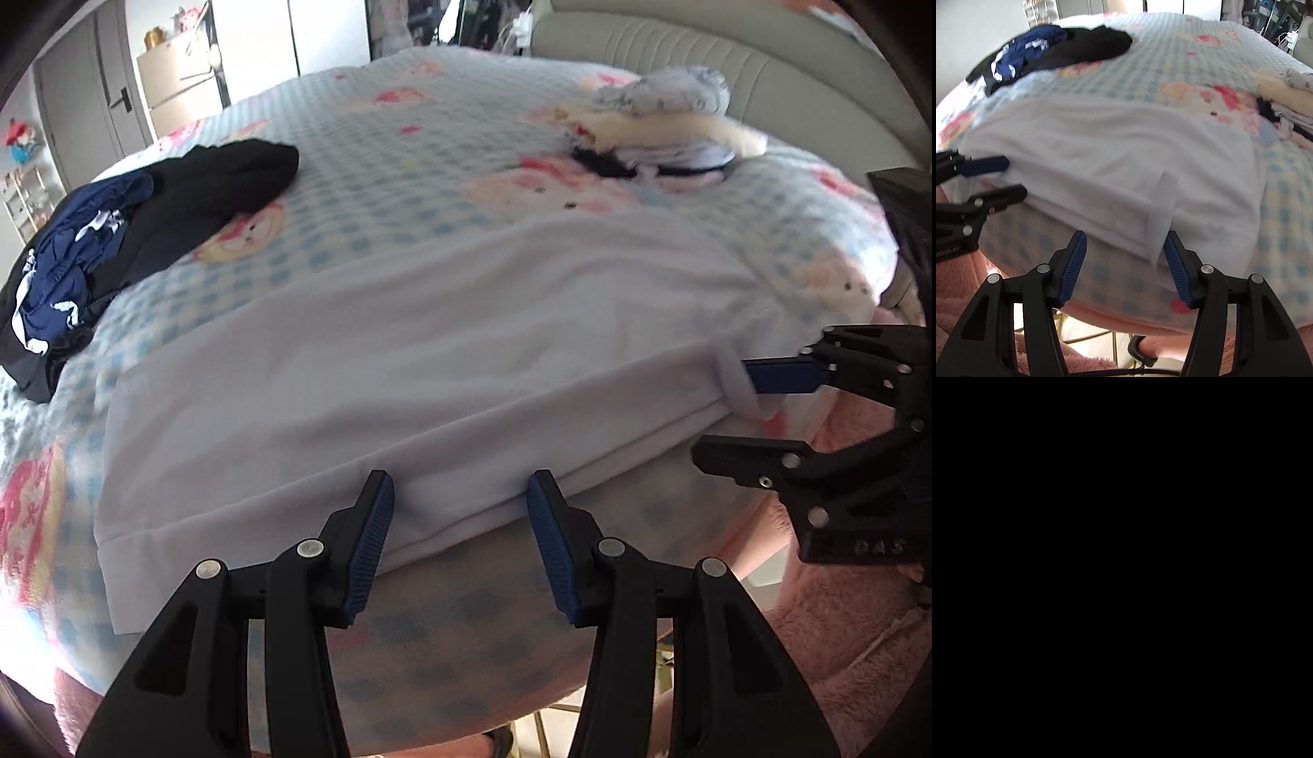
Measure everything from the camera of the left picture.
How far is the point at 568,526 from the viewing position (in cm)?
8.6

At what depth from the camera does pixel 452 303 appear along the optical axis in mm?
176

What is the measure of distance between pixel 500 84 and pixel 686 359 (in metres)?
0.843

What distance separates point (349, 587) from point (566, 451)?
9.3 centimetres

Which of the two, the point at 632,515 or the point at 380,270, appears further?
the point at 380,270

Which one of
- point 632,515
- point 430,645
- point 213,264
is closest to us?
point 430,645

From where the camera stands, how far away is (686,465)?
145mm

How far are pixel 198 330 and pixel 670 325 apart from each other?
255mm

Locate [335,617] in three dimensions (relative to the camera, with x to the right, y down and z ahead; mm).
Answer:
(-26, 49, 62)

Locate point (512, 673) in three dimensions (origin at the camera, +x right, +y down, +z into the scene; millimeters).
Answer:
(23, 117, 111)

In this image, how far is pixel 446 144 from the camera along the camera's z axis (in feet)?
1.244

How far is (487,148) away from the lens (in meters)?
0.371

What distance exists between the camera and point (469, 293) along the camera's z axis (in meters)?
0.179

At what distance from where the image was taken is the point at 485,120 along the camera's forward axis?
460mm

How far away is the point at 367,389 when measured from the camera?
14.4 centimetres

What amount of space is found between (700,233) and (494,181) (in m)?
0.192

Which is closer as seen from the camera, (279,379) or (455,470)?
(455,470)

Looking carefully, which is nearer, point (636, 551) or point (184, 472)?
point (636, 551)

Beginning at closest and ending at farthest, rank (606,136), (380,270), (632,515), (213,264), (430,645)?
(430,645) < (632,515) < (380,270) < (213,264) < (606,136)

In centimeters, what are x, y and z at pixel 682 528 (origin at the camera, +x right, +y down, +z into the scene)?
(10.5, 6.6, 13.4)

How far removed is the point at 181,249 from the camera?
0.863 ft

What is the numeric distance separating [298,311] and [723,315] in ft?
0.750

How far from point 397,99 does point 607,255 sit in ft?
2.384
